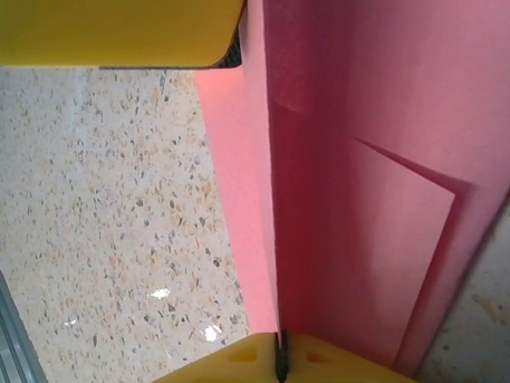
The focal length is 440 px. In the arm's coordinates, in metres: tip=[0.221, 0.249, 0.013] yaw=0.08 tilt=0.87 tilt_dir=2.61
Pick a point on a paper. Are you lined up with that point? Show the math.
Paper: at (398, 91)
Going straight down, the gripper lands at: (303, 349)
Gap right in the picture ≈ 0.026 m
Gap up in the picture ≈ 0.052 m
Picture right, in the arm's axes = (cos(yaw), sin(yaw)) = (cos(0.08), sin(0.08)) = (0.997, 0.080)
Picture up, in the arm's axes = (-sin(yaw), cos(yaw)) = (-0.080, 0.997)
Move = gap right × picture right + gap up × picture up = 0.026 × (0.997, 0.080) + 0.052 × (-0.080, 0.997) = (0.022, 0.054) m
Target = tip + move = (0.221, 0.249) + (0.022, 0.054) = (0.243, 0.303) m
Length of the move = √(0.022² + 0.054²) = 0.058 m
Lined up (within 0.02 m)? 0.058 ≥ 0.02, so no
